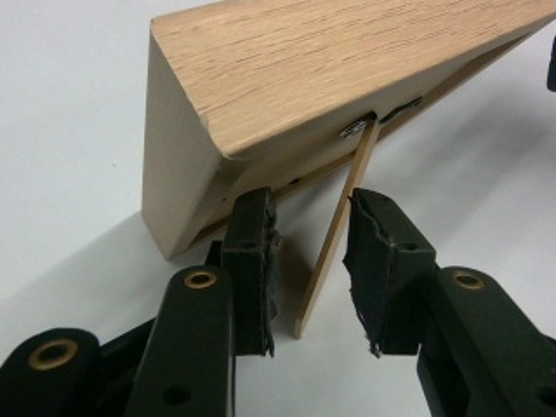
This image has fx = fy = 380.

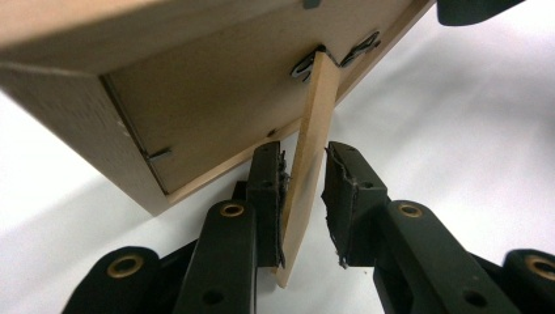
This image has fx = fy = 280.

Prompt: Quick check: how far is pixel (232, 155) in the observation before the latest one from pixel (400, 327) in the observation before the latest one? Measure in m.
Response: 0.051

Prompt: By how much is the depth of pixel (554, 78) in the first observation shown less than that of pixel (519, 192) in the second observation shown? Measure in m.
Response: 0.033

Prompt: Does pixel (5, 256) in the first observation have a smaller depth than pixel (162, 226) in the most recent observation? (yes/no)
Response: no

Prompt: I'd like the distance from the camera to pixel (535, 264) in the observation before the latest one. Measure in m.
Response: 0.190

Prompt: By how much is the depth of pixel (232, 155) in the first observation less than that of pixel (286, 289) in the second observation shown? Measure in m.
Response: 0.071

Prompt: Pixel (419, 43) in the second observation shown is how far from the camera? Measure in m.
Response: 0.224

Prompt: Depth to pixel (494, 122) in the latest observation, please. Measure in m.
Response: 0.187

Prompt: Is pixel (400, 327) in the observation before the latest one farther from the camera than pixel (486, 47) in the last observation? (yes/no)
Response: no

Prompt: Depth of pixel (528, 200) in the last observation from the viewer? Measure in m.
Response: 0.157

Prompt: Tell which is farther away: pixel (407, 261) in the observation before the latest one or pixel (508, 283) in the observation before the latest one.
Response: pixel (508, 283) in the observation before the latest one

